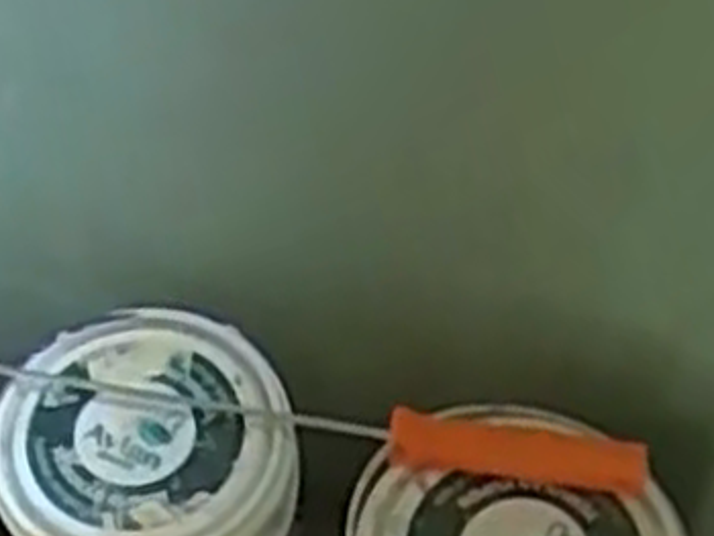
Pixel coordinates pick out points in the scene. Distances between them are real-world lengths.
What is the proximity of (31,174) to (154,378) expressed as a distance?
203 millimetres

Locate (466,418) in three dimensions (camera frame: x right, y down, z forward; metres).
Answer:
(0.063, 0.088, 0.919)

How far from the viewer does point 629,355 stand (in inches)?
38.04

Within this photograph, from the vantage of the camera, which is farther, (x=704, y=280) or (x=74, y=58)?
(x=74, y=58)

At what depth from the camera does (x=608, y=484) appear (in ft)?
2.939

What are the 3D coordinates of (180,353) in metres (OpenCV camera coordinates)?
(-0.108, 0.052, 0.955)

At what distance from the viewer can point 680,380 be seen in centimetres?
96.1

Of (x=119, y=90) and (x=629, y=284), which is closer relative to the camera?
(x=629, y=284)

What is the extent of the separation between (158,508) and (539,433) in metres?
0.223

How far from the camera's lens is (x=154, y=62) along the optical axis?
0.999m

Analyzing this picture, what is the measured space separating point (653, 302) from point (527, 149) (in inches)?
4.72

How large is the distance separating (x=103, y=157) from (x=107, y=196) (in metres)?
0.030

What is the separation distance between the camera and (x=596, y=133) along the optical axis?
86.1 cm

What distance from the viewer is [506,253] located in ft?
3.138

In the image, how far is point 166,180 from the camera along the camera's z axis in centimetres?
106.6

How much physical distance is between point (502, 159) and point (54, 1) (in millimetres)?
287

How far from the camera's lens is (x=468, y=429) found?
911mm

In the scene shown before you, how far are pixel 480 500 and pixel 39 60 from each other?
0.389 metres

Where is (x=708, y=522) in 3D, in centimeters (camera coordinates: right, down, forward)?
(22.0, 16.1, 100.9)

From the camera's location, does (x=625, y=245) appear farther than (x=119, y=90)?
No

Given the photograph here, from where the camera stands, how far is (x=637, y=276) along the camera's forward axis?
0.922 meters
